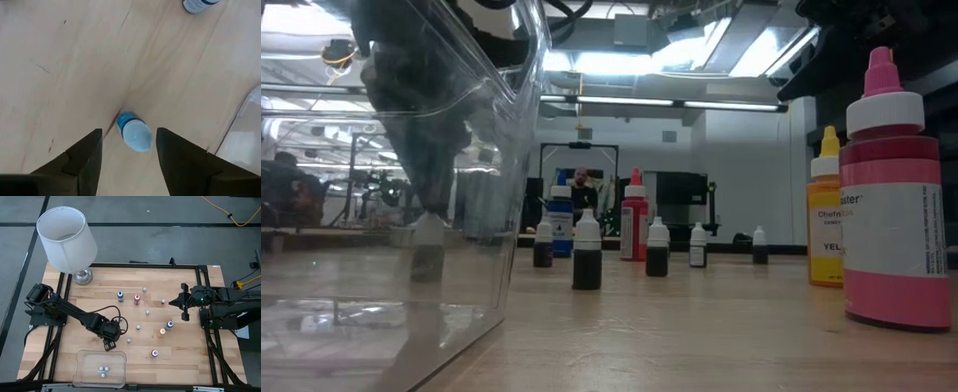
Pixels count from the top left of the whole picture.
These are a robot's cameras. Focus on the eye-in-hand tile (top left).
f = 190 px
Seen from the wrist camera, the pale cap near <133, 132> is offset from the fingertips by 1 millimeter right.
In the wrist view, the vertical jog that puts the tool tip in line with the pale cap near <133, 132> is 4 millimeters up.
